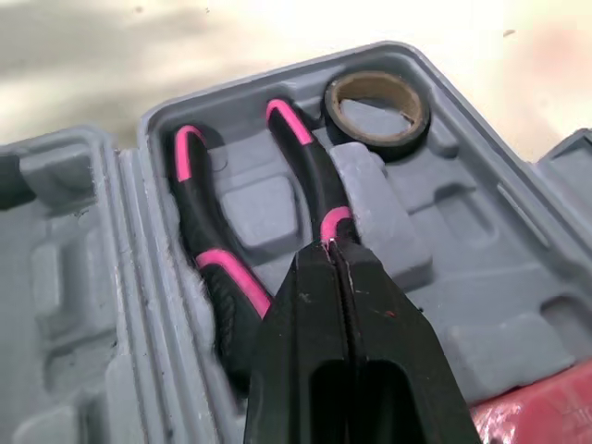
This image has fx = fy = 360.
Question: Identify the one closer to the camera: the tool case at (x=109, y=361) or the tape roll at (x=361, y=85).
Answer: the tool case

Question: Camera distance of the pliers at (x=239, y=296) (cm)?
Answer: about 10.4 cm

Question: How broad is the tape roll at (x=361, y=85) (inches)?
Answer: about 1.7 in

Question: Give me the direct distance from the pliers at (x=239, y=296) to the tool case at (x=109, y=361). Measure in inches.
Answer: about 1.6 in

